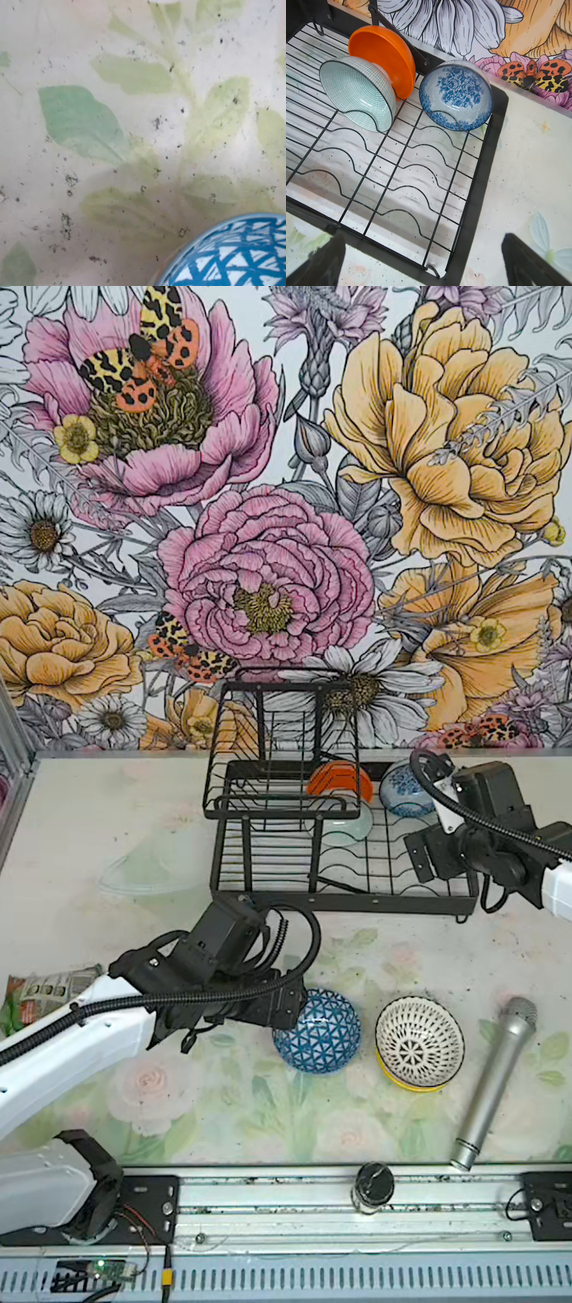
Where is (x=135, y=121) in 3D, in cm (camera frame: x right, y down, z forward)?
(-0.4, -1.0, 19.2)

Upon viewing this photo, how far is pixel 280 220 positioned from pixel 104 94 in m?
0.104

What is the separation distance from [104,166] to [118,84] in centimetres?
4.2

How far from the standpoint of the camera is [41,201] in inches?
6.67

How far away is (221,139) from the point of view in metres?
0.208

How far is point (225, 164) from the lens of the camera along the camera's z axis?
0.677ft

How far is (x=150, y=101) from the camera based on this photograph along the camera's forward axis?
0.644 ft

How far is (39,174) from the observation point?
6.74 inches

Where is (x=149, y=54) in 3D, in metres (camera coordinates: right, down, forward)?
(0.003, -0.044, 0.200)

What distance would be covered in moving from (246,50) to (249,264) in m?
0.119

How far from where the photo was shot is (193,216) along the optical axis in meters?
0.195

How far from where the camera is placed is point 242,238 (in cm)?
16.4

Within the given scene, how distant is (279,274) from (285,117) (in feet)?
0.304

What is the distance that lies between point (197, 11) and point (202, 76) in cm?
3.5

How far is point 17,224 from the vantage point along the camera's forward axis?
0.164m

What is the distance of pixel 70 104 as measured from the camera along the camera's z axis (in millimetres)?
181

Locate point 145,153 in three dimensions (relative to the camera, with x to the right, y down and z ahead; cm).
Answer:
(0.1, 0.6, 19.1)

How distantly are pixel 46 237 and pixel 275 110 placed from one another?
0.153 metres
